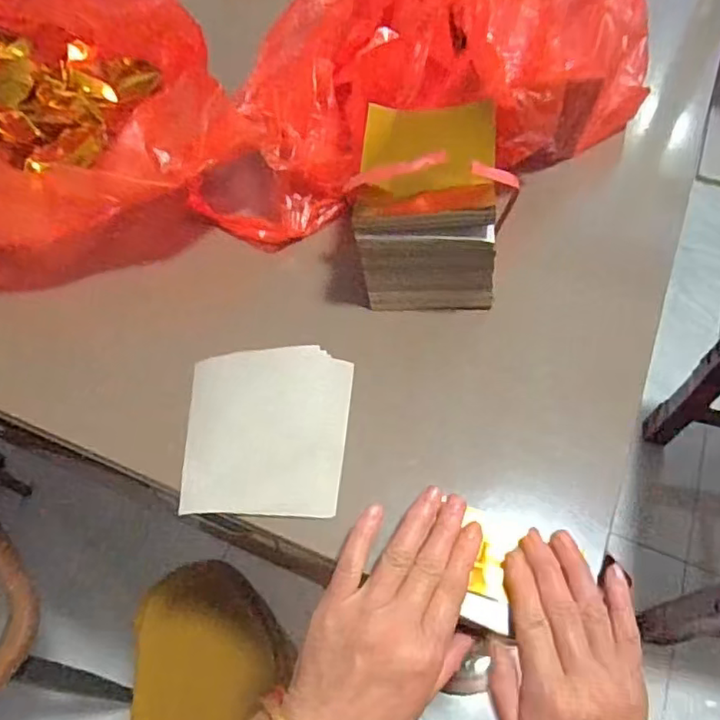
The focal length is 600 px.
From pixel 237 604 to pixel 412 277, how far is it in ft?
1.29

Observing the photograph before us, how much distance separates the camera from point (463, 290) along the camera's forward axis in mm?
426

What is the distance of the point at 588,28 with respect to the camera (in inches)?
17.28

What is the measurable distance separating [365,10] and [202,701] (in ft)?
2.10

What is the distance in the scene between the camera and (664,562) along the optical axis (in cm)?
118.4

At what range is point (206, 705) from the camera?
1.860 ft

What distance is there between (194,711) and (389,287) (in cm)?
44.3

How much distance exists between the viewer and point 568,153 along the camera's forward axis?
0.52 meters

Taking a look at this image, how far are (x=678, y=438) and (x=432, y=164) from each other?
3.455 ft

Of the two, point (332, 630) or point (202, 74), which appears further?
point (202, 74)

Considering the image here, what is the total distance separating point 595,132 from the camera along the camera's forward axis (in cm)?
53.5

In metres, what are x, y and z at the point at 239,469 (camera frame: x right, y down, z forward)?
(-0.076, 0.070, 0.378)

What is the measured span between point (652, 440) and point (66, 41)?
3.949 ft

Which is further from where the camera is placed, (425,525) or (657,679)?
(657,679)

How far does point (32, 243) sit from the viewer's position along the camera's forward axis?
0.49 meters

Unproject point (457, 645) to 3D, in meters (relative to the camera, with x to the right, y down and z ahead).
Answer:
(0.057, 0.166, 0.342)

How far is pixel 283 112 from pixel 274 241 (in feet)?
0.35

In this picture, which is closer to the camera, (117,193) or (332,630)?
(332,630)

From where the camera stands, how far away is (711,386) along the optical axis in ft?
3.47

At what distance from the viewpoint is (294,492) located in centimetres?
37.1

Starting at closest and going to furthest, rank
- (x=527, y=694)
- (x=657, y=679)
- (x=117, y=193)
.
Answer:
(x=527, y=694)
(x=117, y=193)
(x=657, y=679)

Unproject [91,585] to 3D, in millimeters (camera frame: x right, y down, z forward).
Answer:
(-502, 424, 1129)

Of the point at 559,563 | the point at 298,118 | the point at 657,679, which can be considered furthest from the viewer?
the point at 657,679
